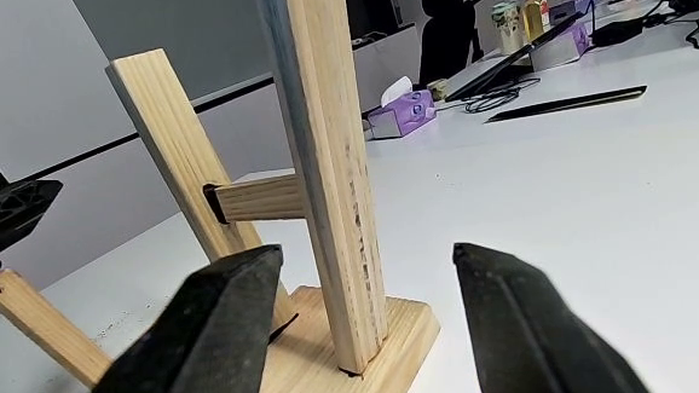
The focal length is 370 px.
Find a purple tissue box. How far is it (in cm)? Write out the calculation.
Location: (409, 111)
Edges: (373, 131), (432, 101)
Size in the image = √((432 - 373)² + (131 - 101)²) = 66 px
Actual size ≈ 13.9 cm
Distance from the camera = focal length · actual size / size in the image = 370 · 13.9 / 66 = 77.9 cm
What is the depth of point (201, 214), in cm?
24.9
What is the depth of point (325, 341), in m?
0.251
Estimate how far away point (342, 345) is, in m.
0.210
